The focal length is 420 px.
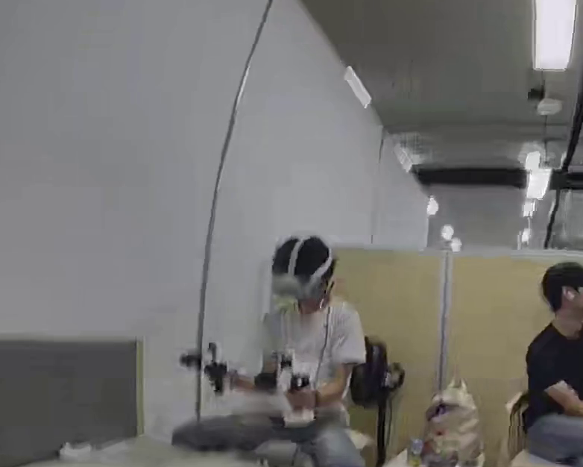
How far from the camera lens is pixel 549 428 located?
4.166 feet

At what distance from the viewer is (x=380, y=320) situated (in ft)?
7.197

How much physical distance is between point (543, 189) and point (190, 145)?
229.82 inches

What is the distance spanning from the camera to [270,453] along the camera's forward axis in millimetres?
1493

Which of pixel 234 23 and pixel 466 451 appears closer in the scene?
pixel 466 451

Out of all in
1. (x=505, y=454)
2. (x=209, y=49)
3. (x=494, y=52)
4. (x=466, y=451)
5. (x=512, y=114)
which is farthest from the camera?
(x=512, y=114)

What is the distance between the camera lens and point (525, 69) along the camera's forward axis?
18.795 feet

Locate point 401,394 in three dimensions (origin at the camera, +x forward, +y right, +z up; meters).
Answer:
(2.020, 0.542, -0.825)

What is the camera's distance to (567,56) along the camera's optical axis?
117.58 inches

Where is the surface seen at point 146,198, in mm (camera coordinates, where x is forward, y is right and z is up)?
(1785, -617, 165)

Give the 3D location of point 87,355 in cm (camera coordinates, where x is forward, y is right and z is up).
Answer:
(140.3, -74.8, -36.8)

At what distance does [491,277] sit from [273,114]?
1.625 meters

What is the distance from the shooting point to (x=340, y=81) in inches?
137.09

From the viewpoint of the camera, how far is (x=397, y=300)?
2.188m

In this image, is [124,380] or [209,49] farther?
[209,49]

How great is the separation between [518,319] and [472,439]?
2.171 ft

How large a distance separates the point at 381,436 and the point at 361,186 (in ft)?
8.165

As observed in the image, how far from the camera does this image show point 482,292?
1995 millimetres

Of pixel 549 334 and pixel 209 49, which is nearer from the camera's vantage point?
pixel 549 334

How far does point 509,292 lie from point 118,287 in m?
1.810

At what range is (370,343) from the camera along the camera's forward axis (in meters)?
1.979

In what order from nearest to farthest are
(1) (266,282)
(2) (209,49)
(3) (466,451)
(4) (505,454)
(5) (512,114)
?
(4) (505,454) → (3) (466,451) → (2) (209,49) → (1) (266,282) → (5) (512,114)

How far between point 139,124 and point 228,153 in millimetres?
622
